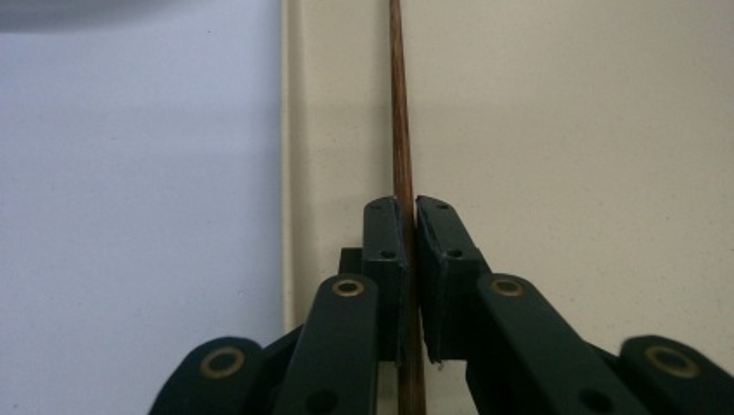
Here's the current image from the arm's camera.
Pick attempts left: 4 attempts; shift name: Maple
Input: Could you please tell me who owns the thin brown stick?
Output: I'm afraid the photo can't show who owns the stick.
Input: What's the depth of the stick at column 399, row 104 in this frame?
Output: Around 0.142 metres.
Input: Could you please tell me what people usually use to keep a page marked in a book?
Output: A bookmark
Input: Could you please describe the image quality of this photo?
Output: The photo is slightly soft and grainy, but the main shapes are clear.
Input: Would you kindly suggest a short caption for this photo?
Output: Black gripper around a thin brown stick
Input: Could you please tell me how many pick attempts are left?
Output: 4 attempts
